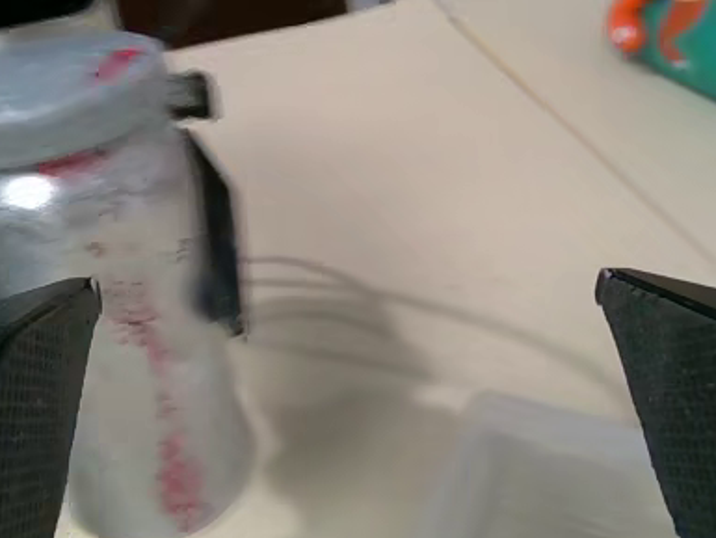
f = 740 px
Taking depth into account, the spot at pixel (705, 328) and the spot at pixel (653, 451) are 0.8 in apart.
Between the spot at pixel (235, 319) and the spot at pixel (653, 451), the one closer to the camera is the spot at pixel (653, 451).
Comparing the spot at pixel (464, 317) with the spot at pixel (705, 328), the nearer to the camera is the spot at pixel (705, 328).
